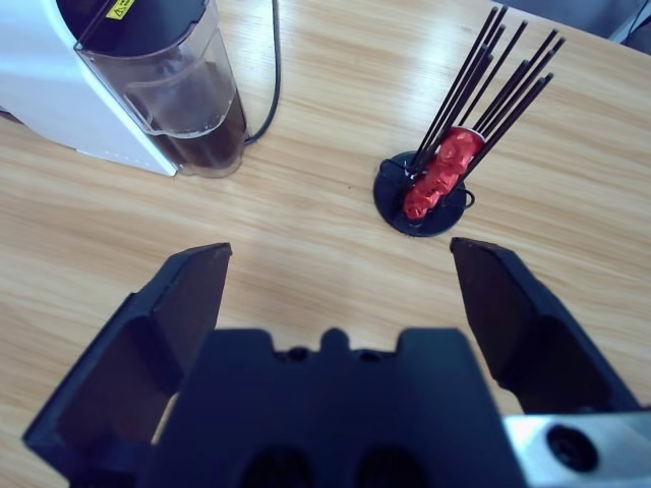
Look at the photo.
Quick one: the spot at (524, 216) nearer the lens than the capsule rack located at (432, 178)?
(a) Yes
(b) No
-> b
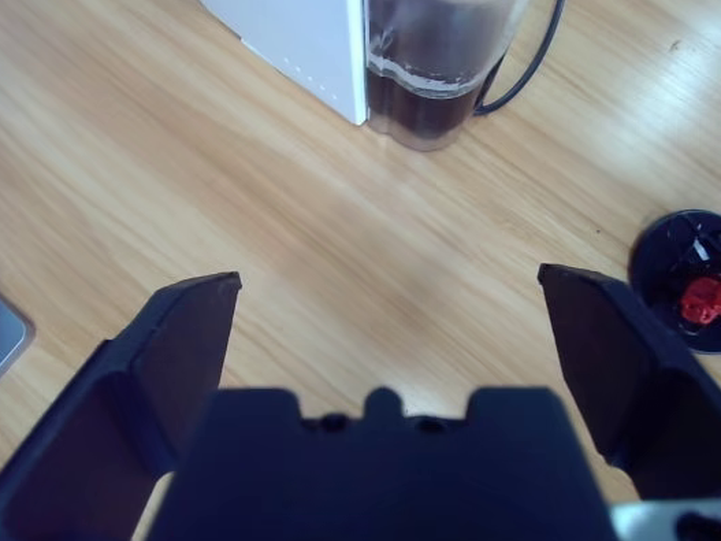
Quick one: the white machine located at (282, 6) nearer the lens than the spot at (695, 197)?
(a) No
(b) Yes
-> b
